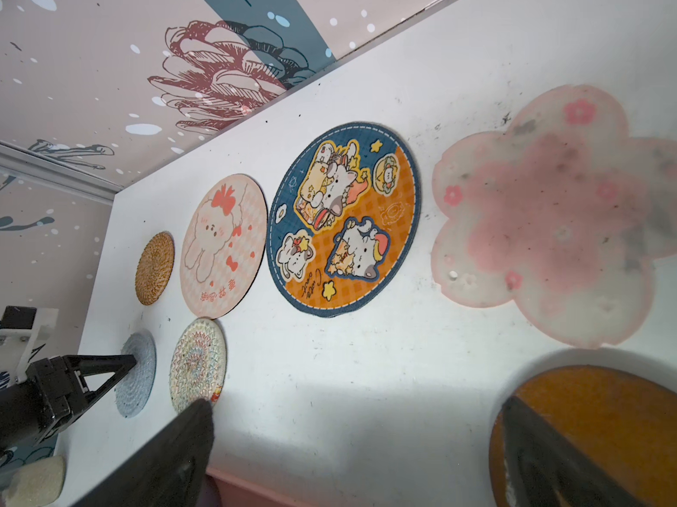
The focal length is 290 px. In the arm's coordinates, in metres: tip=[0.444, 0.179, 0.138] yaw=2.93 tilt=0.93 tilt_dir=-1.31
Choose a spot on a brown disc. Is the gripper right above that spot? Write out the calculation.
Brown disc: at (662, 422)
Where the gripper would land: (455, 384)
Error right in the picture ~ 0.097 m
Error up in the picture ~ -0.010 m
Picture right, in the arm's axes = (cos(yaw), sin(yaw)) = (cos(2.93), sin(2.93)) = (-0.978, 0.210)
Picture up, in the arm's axes = (-sin(yaw), cos(yaw)) = (-0.210, -0.978)
Move = error right * picture right + error up * picture up = 0.097 * (-0.978, 0.210) + (-0.010) * (-0.210, -0.978) = (-0.093, 0.030) m
Target = tip + move = (0.444, 0.179) + (-0.093, 0.030) = (0.351, 0.209) m
Distance to move = sqrt((-0.093)**2 + 0.030**2) = 0.098 m
Lined up (within 0.02 m)? 0.098 >= 0.02, so no
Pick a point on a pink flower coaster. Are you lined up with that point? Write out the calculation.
Pink flower coaster: at (573, 215)
Where the gripper would land: (455, 384)
Error right in the picture ~ 0.083 m
Error up in the picture ~ 0.094 m
Picture right, in the arm's axes = (cos(yaw), sin(yaw)) = (cos(2.93), sin(2.93)) = (-0.978, 0.210)
Picture up, in the arm's axes = (-sin(yaw), cos(yaw)) = (-0.210, -0.978)
Move = error right * picture right + error up * picture up = 0.083 * (-0.978, 0.210) + 0.094 * (-0.210, -0.978) = (-0.101, -0.075) m
Target = tip + move = (0.444, 0.179) + (-0.101, -0.075) = (0.343, 0.104) m
Distance to move = sqrt((-0.101)**2 + (-0.075)**2) = 0.126 m
Lined up (within 0.02 m)? 0.126 >= 0.02, so no
